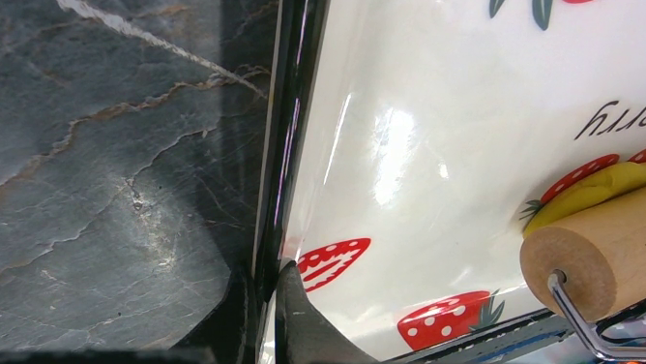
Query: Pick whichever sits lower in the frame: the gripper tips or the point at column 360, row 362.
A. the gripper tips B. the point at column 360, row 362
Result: B. the point at column 360, row 362
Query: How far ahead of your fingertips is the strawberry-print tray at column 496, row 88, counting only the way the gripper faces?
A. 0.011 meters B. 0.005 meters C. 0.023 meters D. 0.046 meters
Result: C. 0.023 meters
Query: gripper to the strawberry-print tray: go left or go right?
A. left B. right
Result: B. right
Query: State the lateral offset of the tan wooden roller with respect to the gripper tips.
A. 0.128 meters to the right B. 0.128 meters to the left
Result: A. 0.128 meters to the right
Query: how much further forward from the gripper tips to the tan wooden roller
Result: 0.010 meters
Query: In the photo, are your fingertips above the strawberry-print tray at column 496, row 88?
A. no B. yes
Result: A. no
